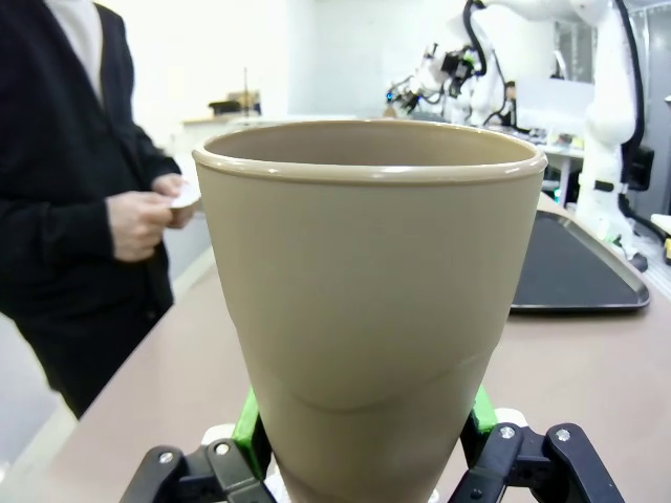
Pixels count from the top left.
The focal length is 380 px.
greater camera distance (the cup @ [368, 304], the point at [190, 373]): the point at [190, 373]
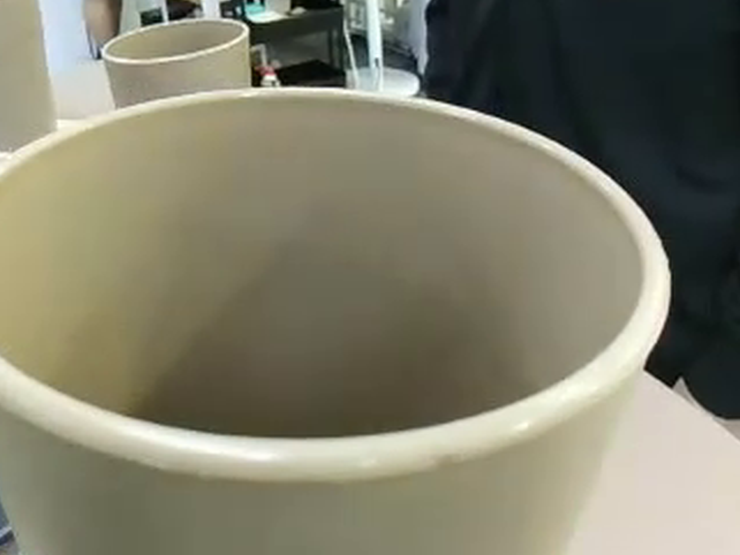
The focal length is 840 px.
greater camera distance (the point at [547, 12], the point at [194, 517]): the point at [547, 12]
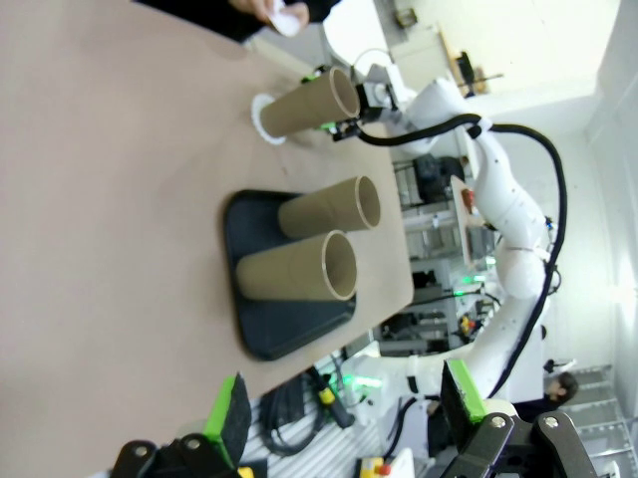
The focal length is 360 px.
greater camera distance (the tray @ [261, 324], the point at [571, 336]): the point at [571, 336]
